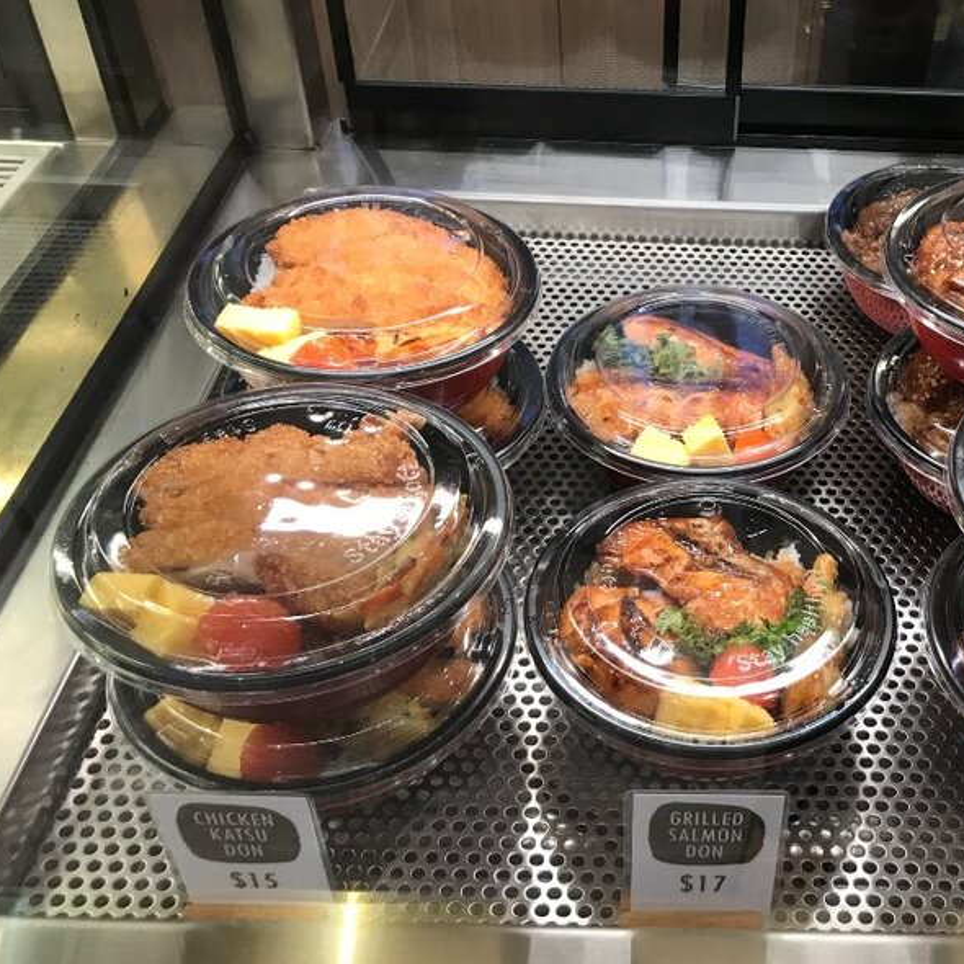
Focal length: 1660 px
[INFO] the chicken katsu slice at x=255, y=487 vs the black plastic bowl at x=337, y=659 (larger): the black plastic bowl
[INFO] the black plastic bowl at x=337, y=659 observed depth: 598 mm
[INFO] longest side of the clear plastic lid at x=280, y=538: 175 mm
